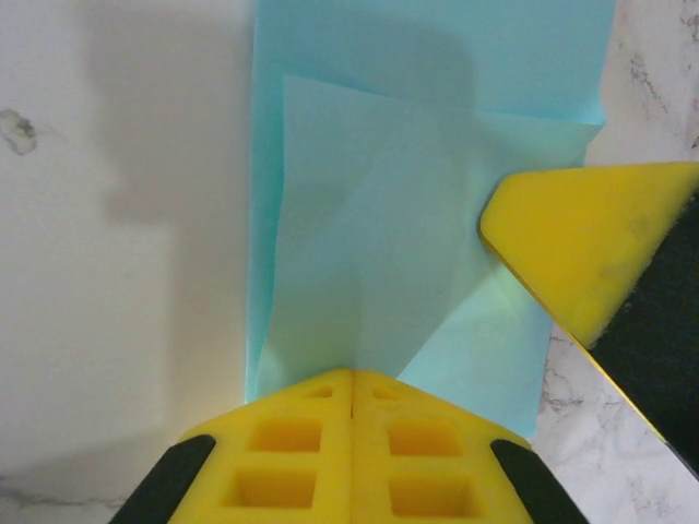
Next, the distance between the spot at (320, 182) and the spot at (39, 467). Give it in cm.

6.3

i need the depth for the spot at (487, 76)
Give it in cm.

9.2

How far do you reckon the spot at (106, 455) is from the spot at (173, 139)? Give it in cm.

5.2

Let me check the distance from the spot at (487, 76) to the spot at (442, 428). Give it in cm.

7.2

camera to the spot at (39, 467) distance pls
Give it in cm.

6.4

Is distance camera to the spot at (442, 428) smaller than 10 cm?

yes

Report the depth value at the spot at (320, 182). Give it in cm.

7.7

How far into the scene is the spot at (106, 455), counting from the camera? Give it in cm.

6.9

